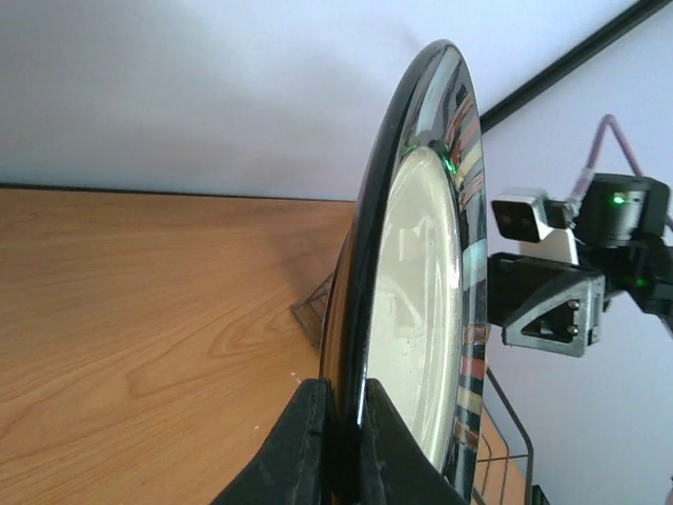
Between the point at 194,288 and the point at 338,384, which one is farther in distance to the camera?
the point at 194,288

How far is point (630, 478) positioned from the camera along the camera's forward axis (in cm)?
80.8

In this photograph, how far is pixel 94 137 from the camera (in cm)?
36.8

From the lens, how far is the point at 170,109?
1.262ft

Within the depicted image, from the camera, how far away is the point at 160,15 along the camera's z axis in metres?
0.292

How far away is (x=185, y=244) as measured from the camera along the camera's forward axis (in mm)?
477

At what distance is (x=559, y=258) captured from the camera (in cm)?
34.4

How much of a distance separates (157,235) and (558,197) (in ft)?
2.482

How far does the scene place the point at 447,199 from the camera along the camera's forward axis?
0.190 metres

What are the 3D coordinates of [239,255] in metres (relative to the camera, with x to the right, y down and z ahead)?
(-0.123, 0.002, 0.539)

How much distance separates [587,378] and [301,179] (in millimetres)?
698

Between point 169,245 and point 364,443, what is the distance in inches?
17.20

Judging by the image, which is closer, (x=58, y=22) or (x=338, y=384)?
(x=338, y=384)

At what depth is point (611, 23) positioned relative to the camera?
733mm

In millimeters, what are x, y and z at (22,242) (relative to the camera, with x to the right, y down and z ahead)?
(-258, -9, 338)

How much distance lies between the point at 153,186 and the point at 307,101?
0.209 metres

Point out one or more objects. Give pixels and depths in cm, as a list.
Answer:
- plate (421, 274): 17.9 cm
